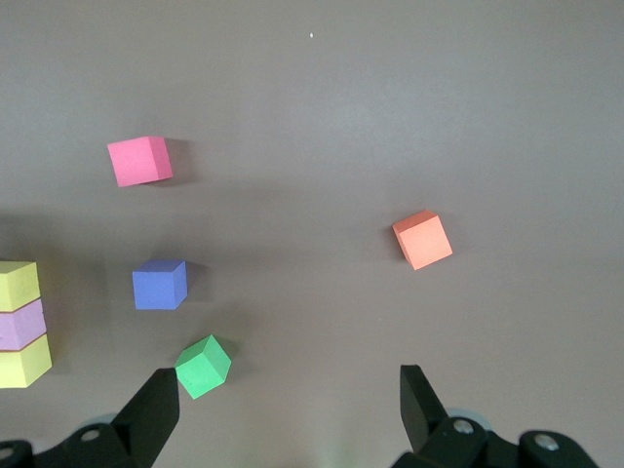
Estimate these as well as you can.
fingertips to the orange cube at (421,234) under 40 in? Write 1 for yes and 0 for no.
1
